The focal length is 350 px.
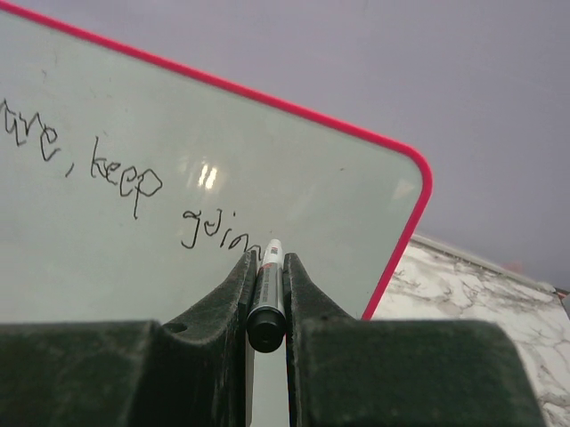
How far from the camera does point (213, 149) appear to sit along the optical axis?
227 mm

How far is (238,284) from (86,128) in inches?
7.74

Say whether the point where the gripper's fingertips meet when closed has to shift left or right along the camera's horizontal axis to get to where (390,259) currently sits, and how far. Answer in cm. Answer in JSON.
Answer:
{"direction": "right", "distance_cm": 7.2}

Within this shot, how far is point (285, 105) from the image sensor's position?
0.212 meters

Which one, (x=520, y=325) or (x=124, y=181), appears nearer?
(x=124, y=181)

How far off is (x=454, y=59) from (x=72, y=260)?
0.540 meters

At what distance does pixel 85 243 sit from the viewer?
26.1 cm

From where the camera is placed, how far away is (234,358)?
7.3 centimetres

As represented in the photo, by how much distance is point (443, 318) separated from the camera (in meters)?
0.501

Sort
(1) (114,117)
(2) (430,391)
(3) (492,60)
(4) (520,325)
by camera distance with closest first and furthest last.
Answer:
1. (2) (430,391)
2. (1) (114,117)
3. (3) (492,60)
4. (4) (520,325)

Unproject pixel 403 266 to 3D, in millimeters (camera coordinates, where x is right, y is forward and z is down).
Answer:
(189, 572, 83)

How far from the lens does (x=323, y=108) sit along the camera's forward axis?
58.7cm

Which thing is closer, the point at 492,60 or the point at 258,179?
the point at 258,179

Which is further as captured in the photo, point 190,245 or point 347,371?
point 190,245

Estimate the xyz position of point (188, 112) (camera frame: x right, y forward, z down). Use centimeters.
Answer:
(-6.4, 22.3, -6.6)

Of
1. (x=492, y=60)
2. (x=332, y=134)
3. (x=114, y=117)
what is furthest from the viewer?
(x=492, y=60)

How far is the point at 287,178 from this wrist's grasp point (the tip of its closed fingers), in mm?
86

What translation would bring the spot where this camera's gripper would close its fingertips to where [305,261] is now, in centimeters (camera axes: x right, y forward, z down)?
(1.8, 8.7, 1.1)

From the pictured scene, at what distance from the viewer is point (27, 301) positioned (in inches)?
11.22

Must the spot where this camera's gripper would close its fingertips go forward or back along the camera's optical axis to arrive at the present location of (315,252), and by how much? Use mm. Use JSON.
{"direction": "forward", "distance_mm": 84}

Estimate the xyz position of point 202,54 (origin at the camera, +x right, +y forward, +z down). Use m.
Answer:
(-0.146, 0.593, -0.276)

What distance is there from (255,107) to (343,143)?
59mm

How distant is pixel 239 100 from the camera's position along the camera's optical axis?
8.49 inches

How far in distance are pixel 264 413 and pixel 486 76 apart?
20.73 inches

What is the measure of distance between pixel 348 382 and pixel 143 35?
2.321ft

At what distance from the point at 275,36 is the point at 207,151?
40.5cm

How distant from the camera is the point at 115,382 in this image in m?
0.032
